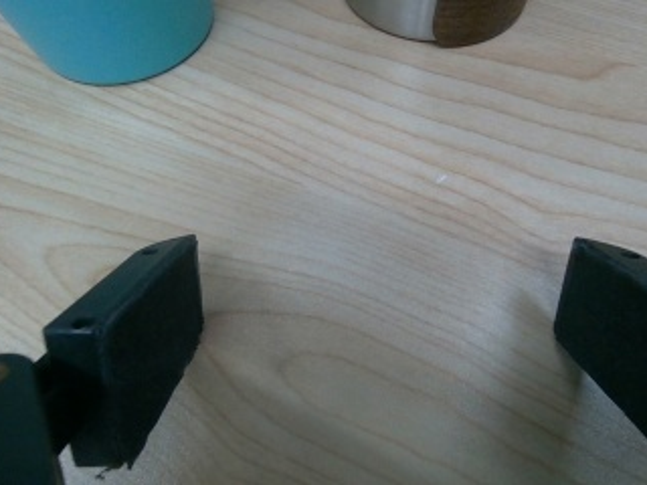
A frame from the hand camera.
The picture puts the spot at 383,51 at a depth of 142 millimeters.
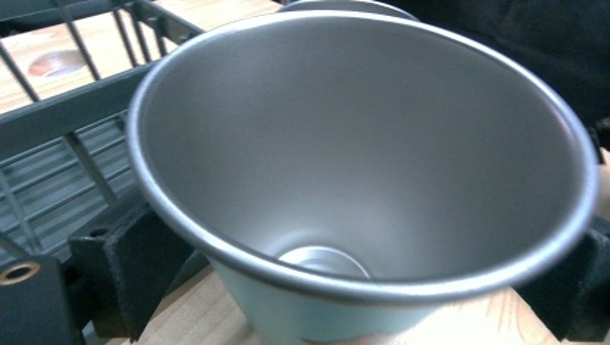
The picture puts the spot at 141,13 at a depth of 119 millimeters.
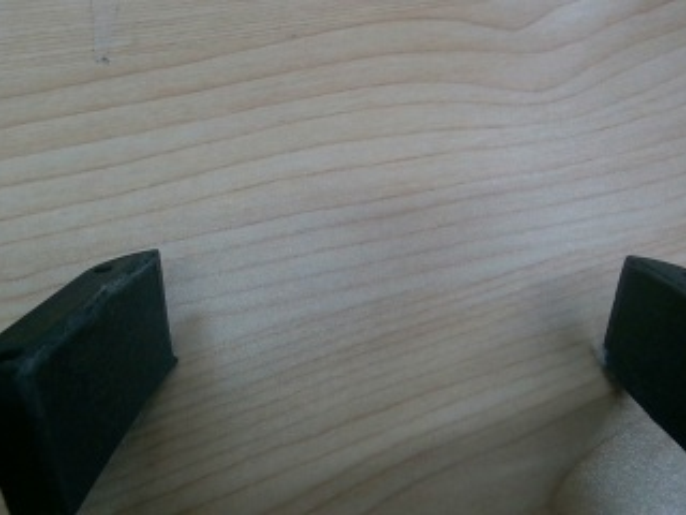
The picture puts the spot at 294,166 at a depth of 119 millimeters.
